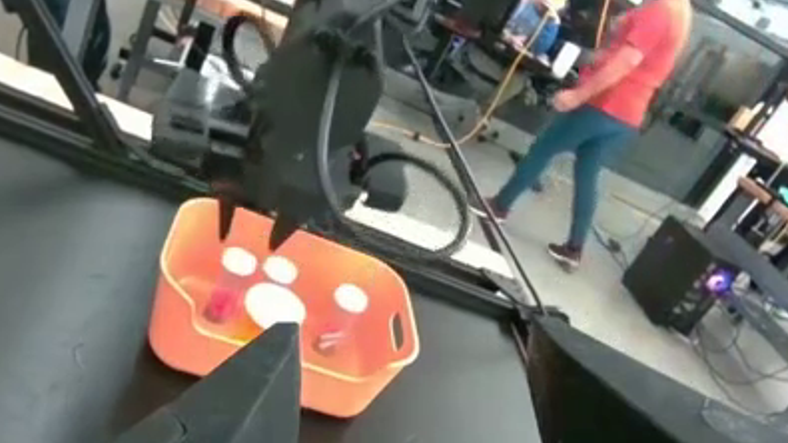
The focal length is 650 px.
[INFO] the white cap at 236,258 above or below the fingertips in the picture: above
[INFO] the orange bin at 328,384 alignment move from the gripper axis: left 4 centimetres, down 21 centimetres
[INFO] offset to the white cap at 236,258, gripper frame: left 12 centimetres, down 14 centimetres, forward 38 centimetres
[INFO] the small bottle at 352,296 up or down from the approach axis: down
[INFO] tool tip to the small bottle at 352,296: 43 centimetres
